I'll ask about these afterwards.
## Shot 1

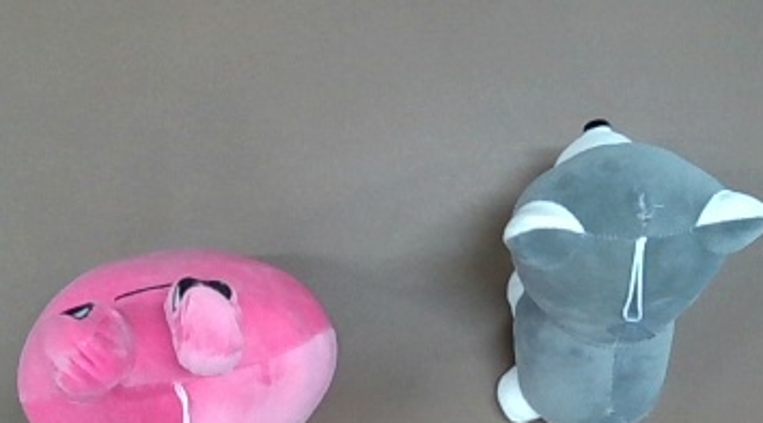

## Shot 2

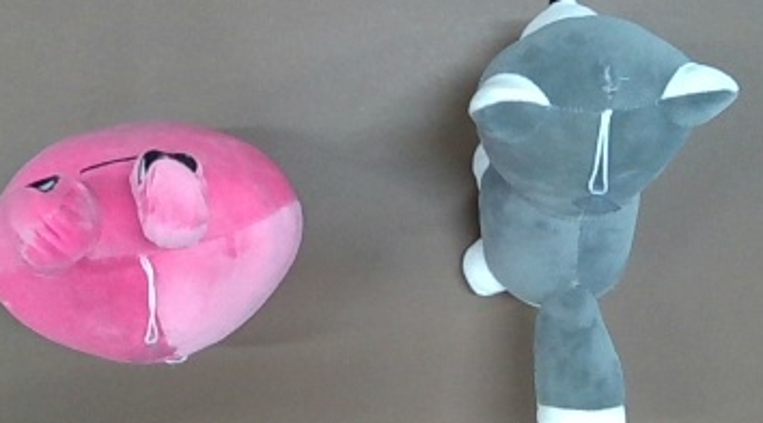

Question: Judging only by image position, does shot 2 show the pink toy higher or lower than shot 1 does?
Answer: Higher.

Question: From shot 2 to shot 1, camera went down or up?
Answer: Up.

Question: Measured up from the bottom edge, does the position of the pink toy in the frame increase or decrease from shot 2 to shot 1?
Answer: Decrease.

